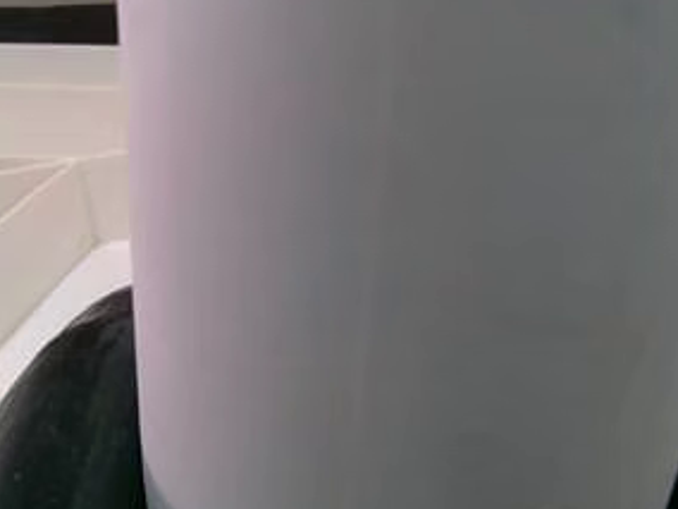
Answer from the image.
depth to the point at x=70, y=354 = 7 cm
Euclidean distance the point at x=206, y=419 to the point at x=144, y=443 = 1 cm
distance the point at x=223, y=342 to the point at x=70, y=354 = 2 cm
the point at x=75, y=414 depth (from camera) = 6 cm
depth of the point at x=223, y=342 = 5 cm
